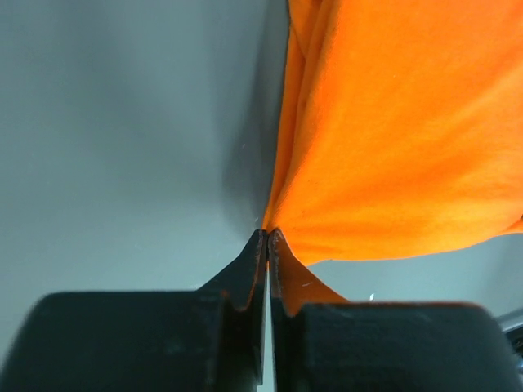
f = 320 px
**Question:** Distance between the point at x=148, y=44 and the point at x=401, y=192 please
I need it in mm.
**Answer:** It comes to 141 mm.

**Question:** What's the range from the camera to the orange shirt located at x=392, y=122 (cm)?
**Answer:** Approximately 15.4 cm.

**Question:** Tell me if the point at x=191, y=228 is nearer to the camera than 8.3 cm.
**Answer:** No

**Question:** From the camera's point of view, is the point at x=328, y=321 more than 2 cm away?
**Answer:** Yes

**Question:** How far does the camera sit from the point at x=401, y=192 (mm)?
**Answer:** It's about 174 mm away.

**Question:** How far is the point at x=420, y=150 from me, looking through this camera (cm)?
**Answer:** It's 16.5 cm away.

